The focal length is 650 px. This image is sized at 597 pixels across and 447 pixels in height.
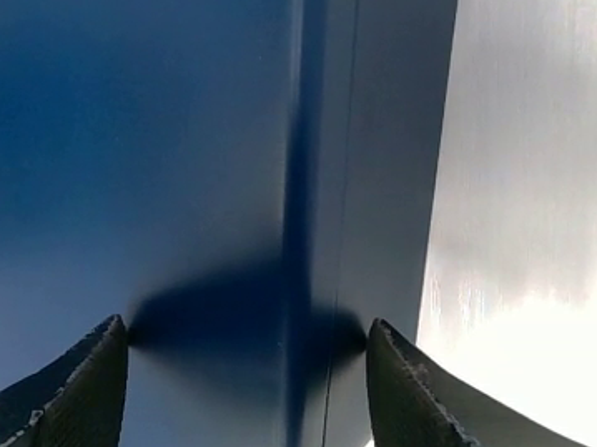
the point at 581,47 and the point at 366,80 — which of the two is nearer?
the point at 366,80

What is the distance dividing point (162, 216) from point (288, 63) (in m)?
0.04

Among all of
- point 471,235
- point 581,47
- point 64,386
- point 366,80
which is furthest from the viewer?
point 471,235

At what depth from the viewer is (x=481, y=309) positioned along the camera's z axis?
0.17 m

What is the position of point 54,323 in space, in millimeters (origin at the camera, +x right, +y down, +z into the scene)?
(-62, 25, 161)

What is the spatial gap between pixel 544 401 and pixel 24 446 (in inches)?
5.22

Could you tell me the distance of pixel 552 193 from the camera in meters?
0.15

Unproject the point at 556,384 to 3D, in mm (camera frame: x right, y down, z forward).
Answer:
(64, 40, 163)

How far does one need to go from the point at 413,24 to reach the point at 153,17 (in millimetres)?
51

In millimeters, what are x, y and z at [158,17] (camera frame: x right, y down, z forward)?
(-25, -37, 118)

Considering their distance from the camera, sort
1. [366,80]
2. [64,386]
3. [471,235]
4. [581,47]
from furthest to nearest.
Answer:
[471,235] > [581,47] > [366,80] > [64,386]

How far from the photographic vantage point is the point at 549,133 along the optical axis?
0.495 ft

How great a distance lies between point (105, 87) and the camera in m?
0.13

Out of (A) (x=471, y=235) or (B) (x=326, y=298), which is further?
(A) (x=471, y=235)

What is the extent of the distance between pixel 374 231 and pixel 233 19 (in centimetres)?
5.3

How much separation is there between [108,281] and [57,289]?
0.02m

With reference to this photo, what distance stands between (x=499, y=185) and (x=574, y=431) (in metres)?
0.07

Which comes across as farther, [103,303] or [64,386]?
[103,303]

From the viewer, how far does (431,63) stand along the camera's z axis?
0.485ft

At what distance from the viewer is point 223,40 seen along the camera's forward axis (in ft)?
0.37

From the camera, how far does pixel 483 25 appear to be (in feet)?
0.50

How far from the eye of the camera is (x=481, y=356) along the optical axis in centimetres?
17.2

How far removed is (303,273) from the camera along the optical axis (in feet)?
0.38
